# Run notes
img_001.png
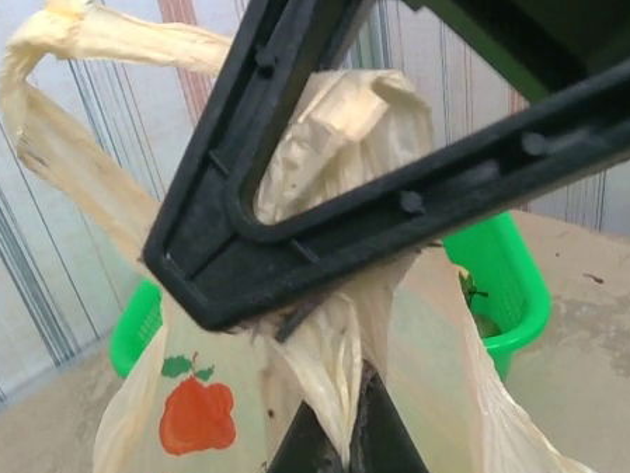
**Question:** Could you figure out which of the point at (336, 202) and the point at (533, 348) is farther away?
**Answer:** the point at (533, 348)

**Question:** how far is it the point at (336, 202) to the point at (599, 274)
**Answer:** approx. 24.2 inches

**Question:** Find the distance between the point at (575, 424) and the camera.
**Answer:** approx. 17.6 inches

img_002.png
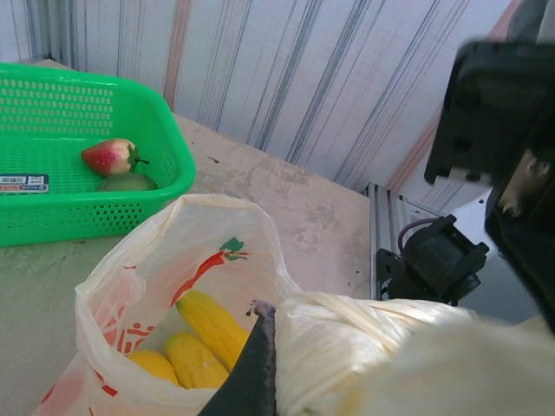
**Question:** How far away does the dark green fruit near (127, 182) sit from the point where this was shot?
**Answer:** approx. 15.8 inches

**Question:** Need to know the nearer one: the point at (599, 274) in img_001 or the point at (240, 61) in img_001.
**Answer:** the point at (240, 61) in img_001

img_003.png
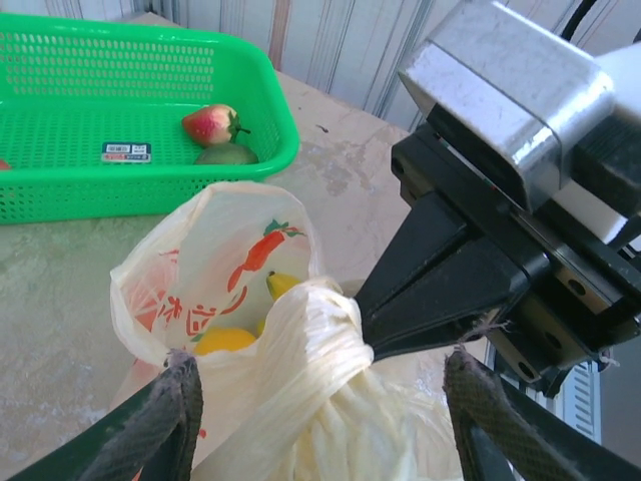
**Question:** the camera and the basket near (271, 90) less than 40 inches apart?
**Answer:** yep

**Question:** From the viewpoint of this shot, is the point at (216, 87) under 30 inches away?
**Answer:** yep

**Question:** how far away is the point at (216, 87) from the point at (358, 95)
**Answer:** approx. 11.0 inches

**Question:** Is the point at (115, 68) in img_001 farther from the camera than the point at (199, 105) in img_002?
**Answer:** nope

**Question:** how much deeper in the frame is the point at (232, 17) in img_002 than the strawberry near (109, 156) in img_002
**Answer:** approx. 6.5 inches

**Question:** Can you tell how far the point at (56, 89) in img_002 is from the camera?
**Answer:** approx. 18.2 inches

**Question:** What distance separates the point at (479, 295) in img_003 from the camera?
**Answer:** approx. 4.9 inches

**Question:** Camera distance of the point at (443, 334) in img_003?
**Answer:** approx. 6.0 inches

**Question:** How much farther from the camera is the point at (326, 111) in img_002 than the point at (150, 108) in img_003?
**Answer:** 5.4 inches

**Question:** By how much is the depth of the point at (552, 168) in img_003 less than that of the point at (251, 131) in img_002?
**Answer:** 25.3 inches

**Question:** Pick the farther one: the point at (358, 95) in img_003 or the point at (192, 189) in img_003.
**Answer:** the point at (358, 95) in img_003

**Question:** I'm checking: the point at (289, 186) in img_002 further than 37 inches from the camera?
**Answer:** nope

